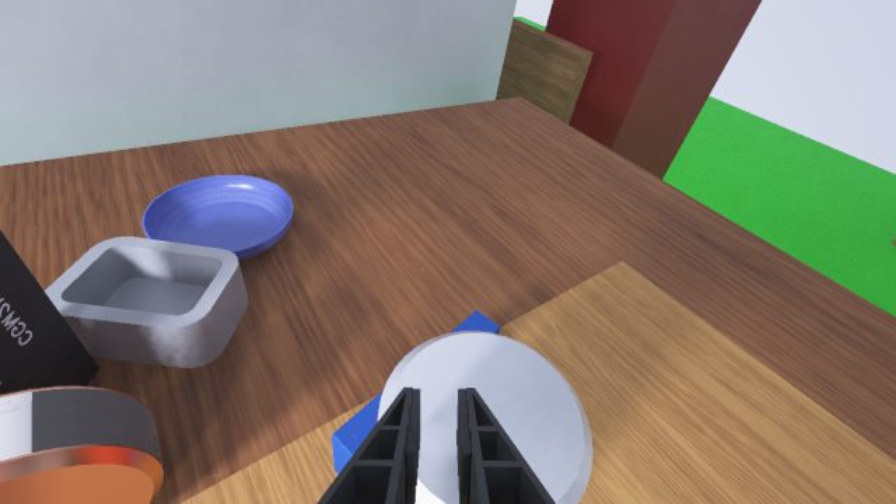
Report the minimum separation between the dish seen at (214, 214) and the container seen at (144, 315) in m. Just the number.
0.008
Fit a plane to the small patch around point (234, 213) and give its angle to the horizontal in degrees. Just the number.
0
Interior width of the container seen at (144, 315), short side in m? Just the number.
0.049
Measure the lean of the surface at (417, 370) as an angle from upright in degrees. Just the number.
90
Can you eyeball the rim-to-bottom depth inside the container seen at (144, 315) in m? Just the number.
0.029
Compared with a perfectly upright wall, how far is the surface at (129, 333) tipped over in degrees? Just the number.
0
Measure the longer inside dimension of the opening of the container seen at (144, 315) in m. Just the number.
0.072
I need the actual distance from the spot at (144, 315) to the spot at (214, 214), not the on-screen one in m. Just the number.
0.146
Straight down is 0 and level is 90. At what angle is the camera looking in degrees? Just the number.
49
